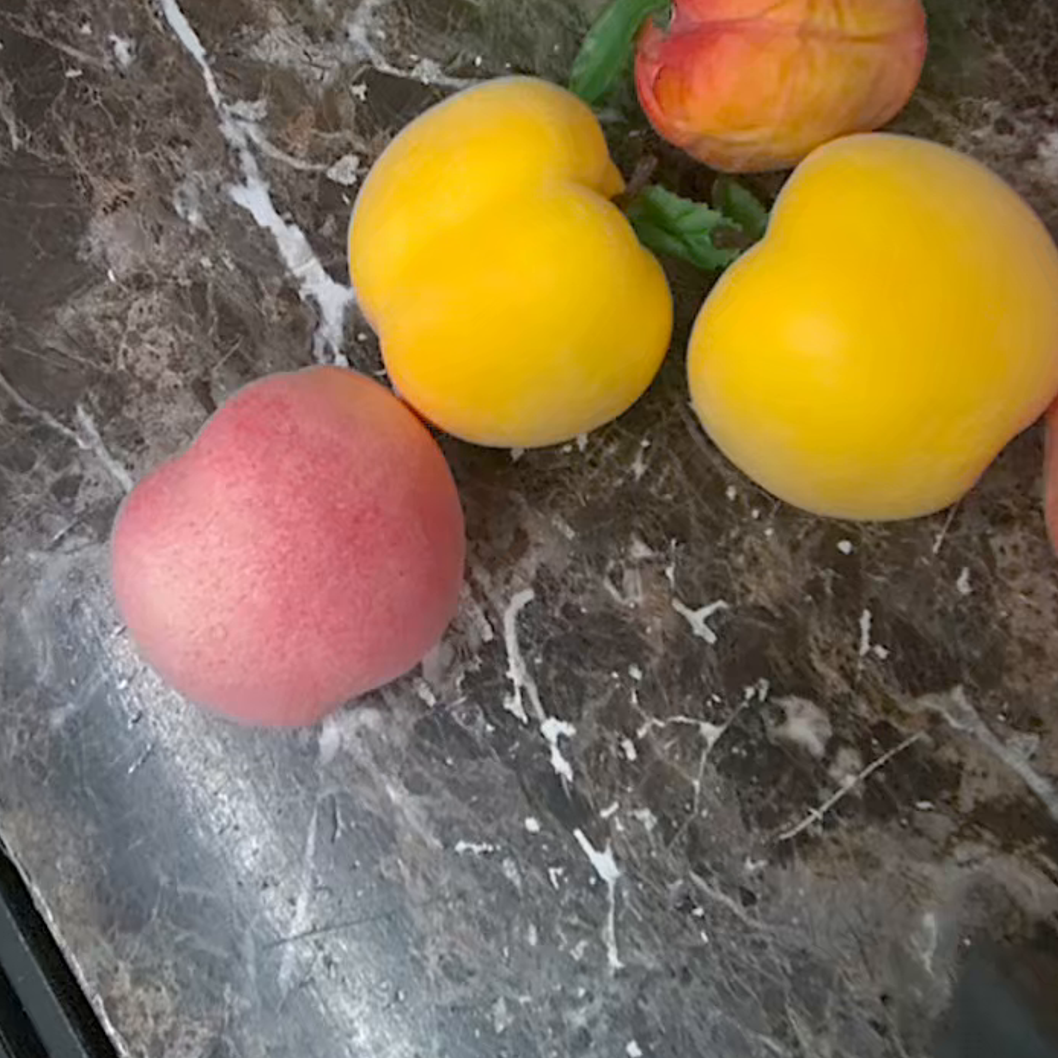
- width (the pink peach at (291,551)): 79 mm
- the pink peach at (291,551) range from camera: 218 mm
